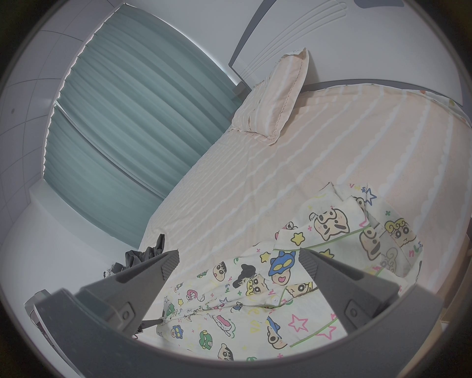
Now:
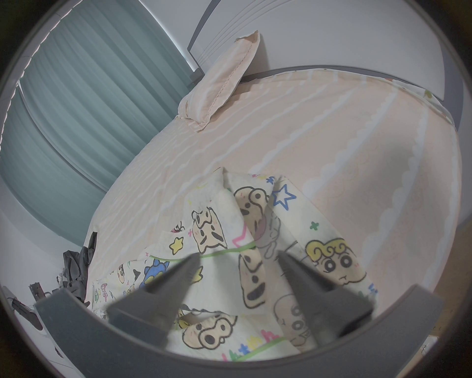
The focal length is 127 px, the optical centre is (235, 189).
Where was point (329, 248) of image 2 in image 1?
[397, 224]
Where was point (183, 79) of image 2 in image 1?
[227, 93]
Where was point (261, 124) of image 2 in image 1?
[335, 141]
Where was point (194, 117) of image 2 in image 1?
[261, 131]
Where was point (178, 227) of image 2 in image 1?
[290, 225]
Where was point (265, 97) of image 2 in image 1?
[327, 113]
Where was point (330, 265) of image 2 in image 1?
[398, 233]
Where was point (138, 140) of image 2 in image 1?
[191, 151]
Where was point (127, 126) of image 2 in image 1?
[180, 140]
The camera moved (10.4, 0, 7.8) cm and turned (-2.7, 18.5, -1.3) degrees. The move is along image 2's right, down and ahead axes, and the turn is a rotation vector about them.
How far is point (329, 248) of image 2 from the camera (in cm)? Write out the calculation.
In image 1: (397, 224)
Lens distortion: too large to triangulate
Depth: about 8.0 cm
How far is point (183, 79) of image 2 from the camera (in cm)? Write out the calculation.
In image 1: (227, 93)
Lens distortion: too large to triangulate
Depth: about 108.6 cm
